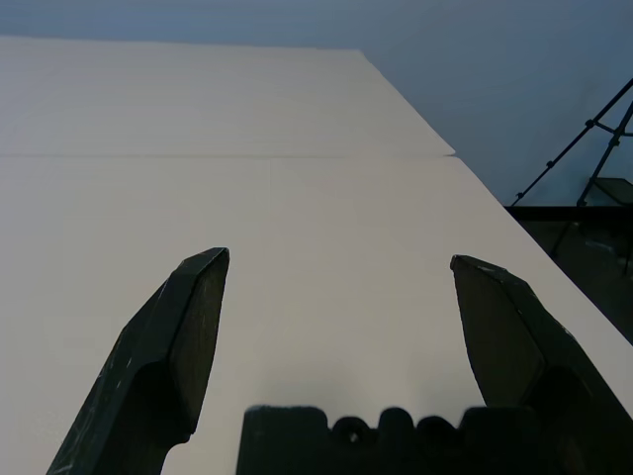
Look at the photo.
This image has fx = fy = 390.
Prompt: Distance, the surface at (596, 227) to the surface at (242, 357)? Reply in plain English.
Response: The distance from the surface at (596, 227) to the surface at (242, 357) is 1.867 metres.

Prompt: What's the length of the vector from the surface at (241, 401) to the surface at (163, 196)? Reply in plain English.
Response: distance from the surface at (241, 401) to the surface at (163, 196) is roughly 0.211 metres

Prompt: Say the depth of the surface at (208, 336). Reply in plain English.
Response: The depth of the surface at (208, 336) is 0.103 metres.

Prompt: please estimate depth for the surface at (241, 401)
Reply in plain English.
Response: The distance between the lens and the surface at (241, 401) is 0.191 metres.

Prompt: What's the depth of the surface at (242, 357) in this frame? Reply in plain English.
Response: From the lens, the surface at (242, 357) is about 0.211 metres away.

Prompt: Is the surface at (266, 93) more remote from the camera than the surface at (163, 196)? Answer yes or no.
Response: yes

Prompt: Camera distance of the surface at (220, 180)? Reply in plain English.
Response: The surface at (220, 180) is at a depth of 0.365 metres.

